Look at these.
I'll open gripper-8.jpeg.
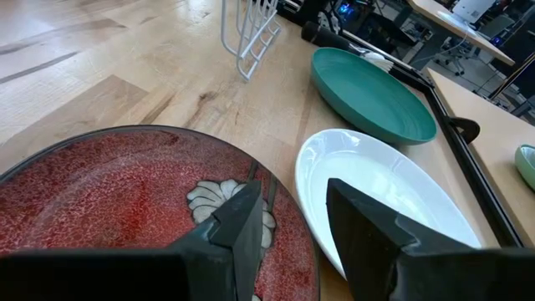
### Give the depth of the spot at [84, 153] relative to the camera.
Depth: 193 mm.

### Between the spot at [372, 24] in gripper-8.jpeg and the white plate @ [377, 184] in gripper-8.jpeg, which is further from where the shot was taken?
Probably the spot at [372, 24] in gripper-8.jpeg.

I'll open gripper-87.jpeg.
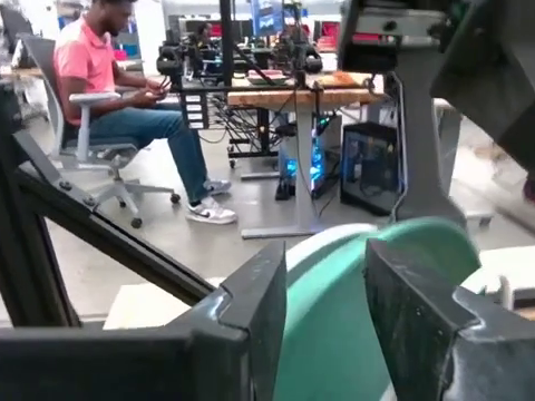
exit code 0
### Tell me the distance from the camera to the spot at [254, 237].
Depth: 2186 mm.

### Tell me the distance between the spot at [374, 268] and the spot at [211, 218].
About 2342 mm apart.

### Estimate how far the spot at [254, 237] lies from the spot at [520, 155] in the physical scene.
Estimated: 2068 mm.

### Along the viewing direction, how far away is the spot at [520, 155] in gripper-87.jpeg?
About 140 mm.

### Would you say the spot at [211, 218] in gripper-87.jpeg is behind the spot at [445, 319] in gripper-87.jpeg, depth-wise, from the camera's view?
Yes

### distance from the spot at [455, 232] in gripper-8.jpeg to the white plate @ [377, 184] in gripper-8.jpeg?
About 101 mm apart.

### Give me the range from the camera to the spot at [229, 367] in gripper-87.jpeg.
Roughly 50 mm.

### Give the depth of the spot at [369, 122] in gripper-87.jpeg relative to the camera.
Maybe 2341 mm.

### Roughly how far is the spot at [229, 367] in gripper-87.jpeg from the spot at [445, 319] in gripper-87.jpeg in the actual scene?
Roughly 37 mm.

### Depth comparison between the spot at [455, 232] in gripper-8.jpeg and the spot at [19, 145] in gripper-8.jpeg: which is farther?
The spot at [455, 232] in gripper-8.jpeg is more distant.

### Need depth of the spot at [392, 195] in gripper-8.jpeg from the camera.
Maybe 349 mm.

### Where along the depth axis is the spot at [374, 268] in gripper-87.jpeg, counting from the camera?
Close to 93 mm.

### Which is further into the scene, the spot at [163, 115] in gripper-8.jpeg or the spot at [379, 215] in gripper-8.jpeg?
I think the spot at [163, 115] in gripper-8.jpeg.

